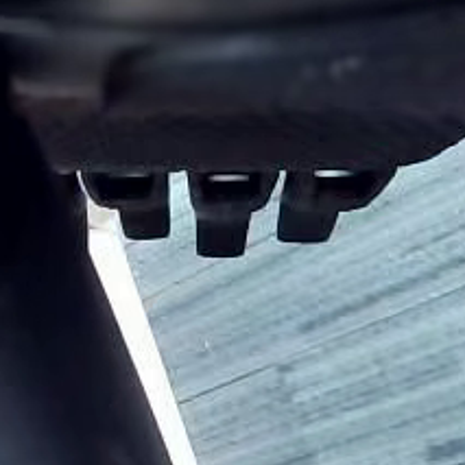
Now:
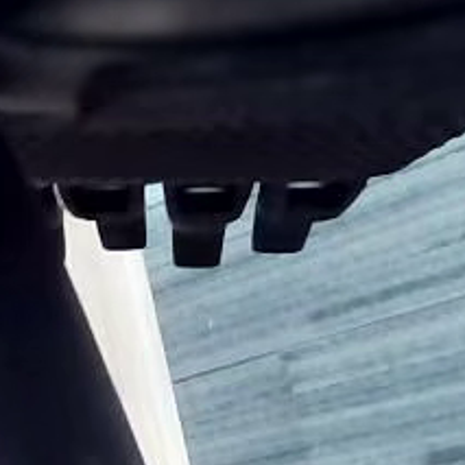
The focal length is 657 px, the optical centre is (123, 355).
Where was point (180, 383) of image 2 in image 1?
[184, 403]
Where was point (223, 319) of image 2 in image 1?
[220, 339]
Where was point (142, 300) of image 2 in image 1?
[141, 328]
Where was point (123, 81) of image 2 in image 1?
on the gripper
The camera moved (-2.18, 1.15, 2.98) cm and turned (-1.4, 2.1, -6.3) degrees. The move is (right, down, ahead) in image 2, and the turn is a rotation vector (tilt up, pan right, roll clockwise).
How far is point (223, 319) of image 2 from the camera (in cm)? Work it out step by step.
In image 1: (220, 339)
Lens distortion: small
Corrected for the turn = (220, 339) rotated by (1.4, -2.1, 6.3) degrees = (198, 332)
Disparity in x = 198 - 223 = -25 px
Pixels from centre = 198 - 123 = 75 px
Depth = (focal length * move right - pixels from centre * move ahead) / disparity = (657 * (-2.18) - 75 * 2.98) / (-25) = (-1432.26 - 223.5) / (-25) = -1655.76 / (-25) = 66.2 cm
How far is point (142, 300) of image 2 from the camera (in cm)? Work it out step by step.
In image 1: (141, 328)
Lens distortion: small
Corrected for the turn = (141, 328) rotated by (1.4, -2.1, 6.3) degrees = (121, 313)
Disparity in x = 121 - 142 = -21 px
Pixels from centre = 121 - 123 = -2 px
Depth = (focal length * move right - pixels from centre * move ahead) / disparity = (657 * (-2.18) - (-2) * 2.98) / (-21) = (-1432.26 - (-5.96)) / (-21) = -1426.3 / (-21) = 67.9 cm
